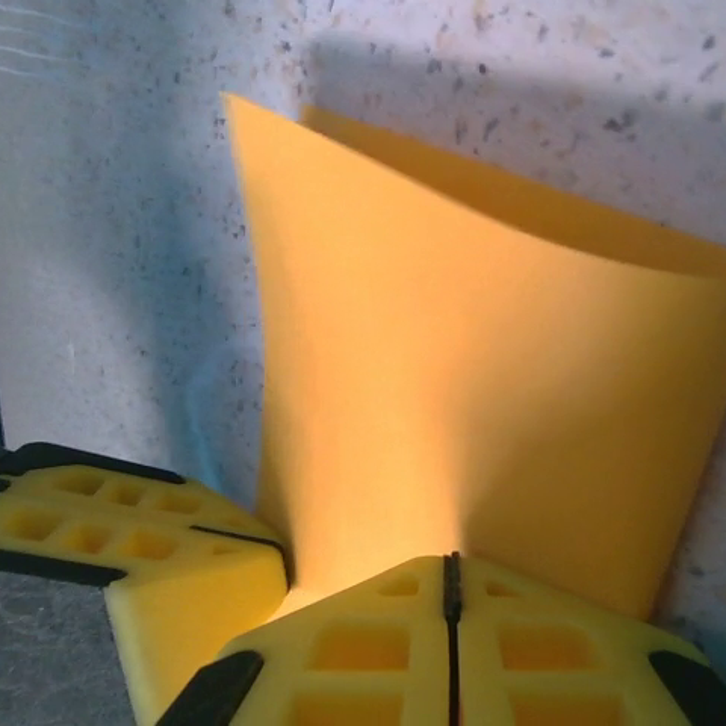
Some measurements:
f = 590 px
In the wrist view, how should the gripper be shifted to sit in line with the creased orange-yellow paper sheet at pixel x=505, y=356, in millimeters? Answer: 7 mm right and 38 mm up, roughly.
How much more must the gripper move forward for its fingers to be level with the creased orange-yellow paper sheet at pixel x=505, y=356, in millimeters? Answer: It's 5 mm.
